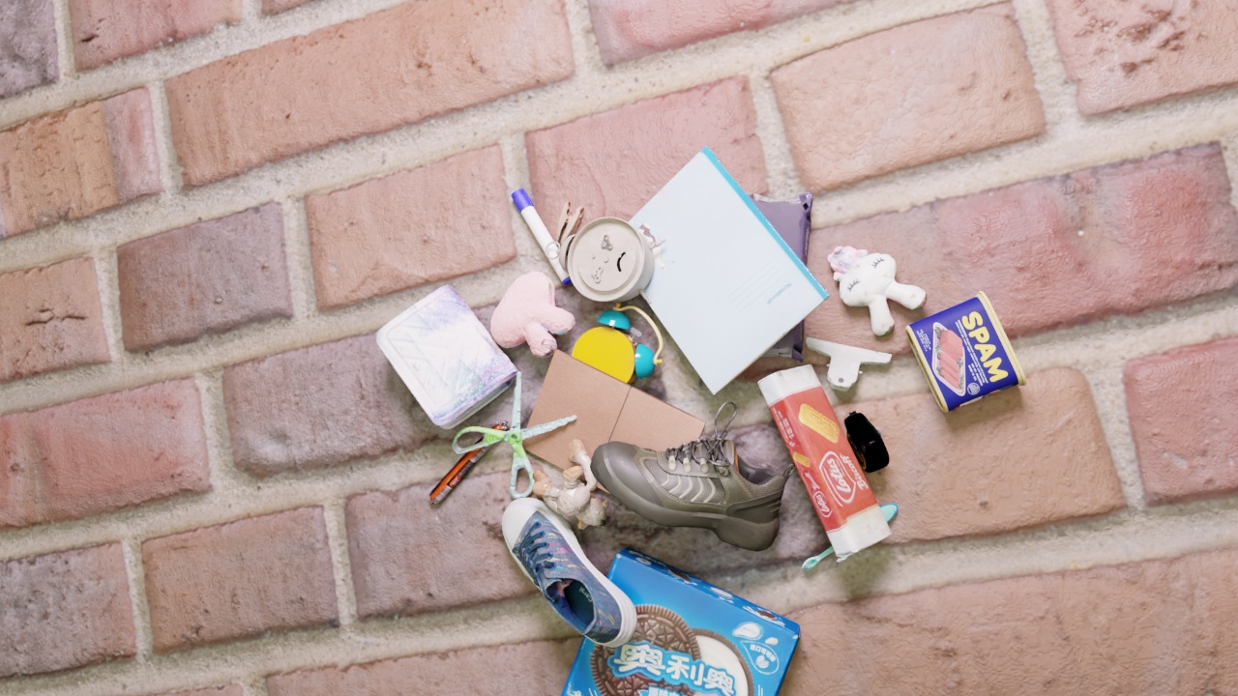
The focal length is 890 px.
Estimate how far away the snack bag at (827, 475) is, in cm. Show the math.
Opposite edges: (791, 368), (871, 545)
Real span parallel to the image plane ≈ 22.6 cm
Span in the image = √((871 - 791)² + (545 - 368)²) = 194 px
Distance from the camera = focal length · real span / span in the image = 890 · 22.6 / 194 = 103.7 cm
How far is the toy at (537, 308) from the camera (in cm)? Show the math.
Opposite edges: (550, 278), (500, 346)
Real span parallel to the image plane ≈ 10.8 cm
Span in the image = √((550 - 500)² + (346 - 278)²) = 84 px
Distance from the camera = focal length · real span / span in the image = 890 · 10.8 / 84 = 114.4 cm
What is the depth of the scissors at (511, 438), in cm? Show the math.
Opposite edges: (576, 415), (511, 497)
Real span parallel to the image plane ≈ 13.4 cm
Span in the image = √((576 - 511)² + (497 - 415)²) = 105 px
Distance from the camera = focal length · real span / span in the image = 890 · 13.4 / 105 = 113.6 cm
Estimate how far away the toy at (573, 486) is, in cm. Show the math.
Opposite edges: (536, 470), (584, 529)
Real span parallel to the image plane ≈ 9.4 cm
Span in the image = √((584 - 536)² + (529 - 470)²) = 76 px
Distance from the camera = focal length · real span / span in the image = 890 · 9.4 / 76 = 110.1 cm
